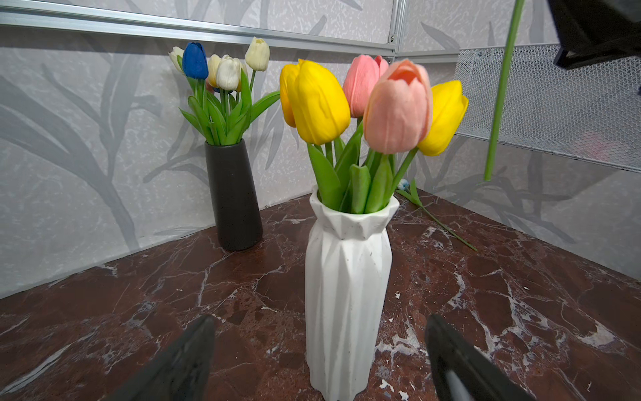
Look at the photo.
Q: If this photo were rotated 90 degrees clockwise, would the white vase seen at (348, 258) end up below or above the black vase seen at (234, 201)? Return JSON.
A: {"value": "below"}
Q: If two balls were rolled at equal speed straight from the camera, one to the white vase seen at (348, 258) and one to the black vase seen at (234, 201), which object would be hit first, the white vase seen at (348, 258) or the black vase seen at (234, 201)? Return JSON.
A: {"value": "the white vase"}
Q: From the camera's view, to catch the flower seen at (397, 117) before it topples sideways into the black vase seen at (234, 201), put the support on its left or right side? Return JSON.
A: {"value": "left"}
Q: Trimming the picture strip by strip from its bottom, does the flower seen at (397, 117) survive longer than the black vase seen at (234, 201)? Return JSON.
A: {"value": "yes"}
Q: Suppose a laser rangefinder on the camera measures both. Which reflection returns later, the black vase seen at (234, 201) or the white vase seen at (348, 258)? Return JSON.
A: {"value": "the black vase"}
